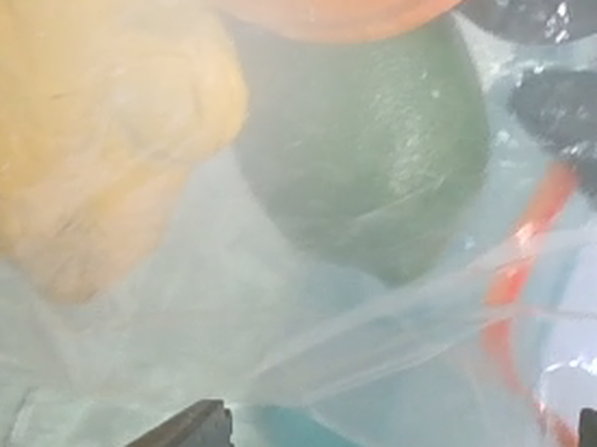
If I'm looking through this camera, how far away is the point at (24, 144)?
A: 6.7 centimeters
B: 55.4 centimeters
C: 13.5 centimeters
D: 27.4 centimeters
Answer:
C
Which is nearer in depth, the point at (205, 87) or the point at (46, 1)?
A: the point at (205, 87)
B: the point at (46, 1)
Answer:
B
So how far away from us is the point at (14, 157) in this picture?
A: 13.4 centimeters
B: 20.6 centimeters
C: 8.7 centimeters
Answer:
A
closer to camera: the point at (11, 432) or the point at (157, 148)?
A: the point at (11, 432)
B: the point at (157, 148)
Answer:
B
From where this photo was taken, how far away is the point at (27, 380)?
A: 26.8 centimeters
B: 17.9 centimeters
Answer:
A
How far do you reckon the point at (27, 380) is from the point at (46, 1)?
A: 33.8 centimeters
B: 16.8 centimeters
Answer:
B
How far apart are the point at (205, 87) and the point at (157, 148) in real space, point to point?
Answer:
1.4 centimeters
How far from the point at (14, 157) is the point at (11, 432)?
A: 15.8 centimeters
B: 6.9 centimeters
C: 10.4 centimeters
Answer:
A
